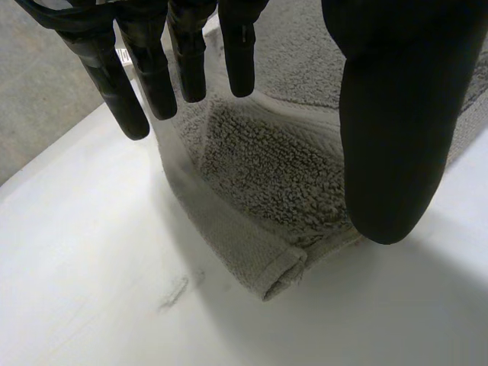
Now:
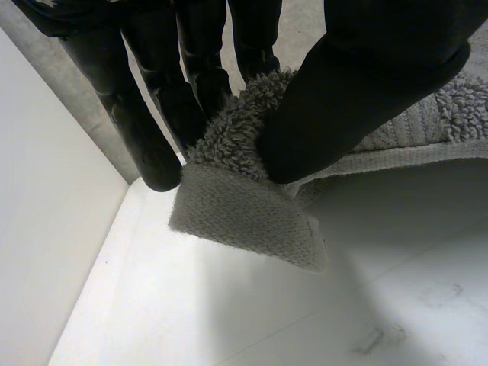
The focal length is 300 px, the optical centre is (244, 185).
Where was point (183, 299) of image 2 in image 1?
[20, 306]
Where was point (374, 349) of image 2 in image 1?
[179, 299]
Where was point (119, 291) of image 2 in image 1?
out of view
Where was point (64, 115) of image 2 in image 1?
out of view
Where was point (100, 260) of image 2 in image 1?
out of view
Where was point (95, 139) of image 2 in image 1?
out of view
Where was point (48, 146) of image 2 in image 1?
out of view
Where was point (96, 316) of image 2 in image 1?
out of view
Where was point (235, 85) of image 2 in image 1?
hidden
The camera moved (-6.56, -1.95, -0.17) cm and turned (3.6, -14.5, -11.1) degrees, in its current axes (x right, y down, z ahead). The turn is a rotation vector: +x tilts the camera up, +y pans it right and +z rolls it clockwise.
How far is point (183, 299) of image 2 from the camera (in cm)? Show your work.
Match in image 1: (20, 306)
Lens distortion: small
With the camera's turn undone = (20, 306) rotated by (-3.6, 14.5, 11.1) degrees = (100, 276)
Disparity in x = 100 − 183 = -83 px
Pixels from centre = 100 − 244 = -144 px
Depth = (focal length × move right − pixels from centre × move ahead) / disparity = (300 × (-6.56) − (-144) × (-0.17)) / (-83) = (-1968 − 24.48) / (-83) = -1992.48 / (-83) = 24.0 cm
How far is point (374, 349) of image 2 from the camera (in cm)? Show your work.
Match in image 1: (179, 299)
Lens distortion: small
With the camera's turn undone = (179, 299) rotated by (-3.6, 14.5, 11.1) degrees = (233, 310)
Disparity in x = 233 − 374 = -141 px
Pixels from centre = 233 − 244 = -11 px
Depth = (focal length × move right − pixels from centre × move ahead) / disparity = (300 × (-6.56) − (-11) × (-0.17)) / (-141) = (-1968 − 1.87) / (-141) = -1969.87 / (-141) = 14.0 cm
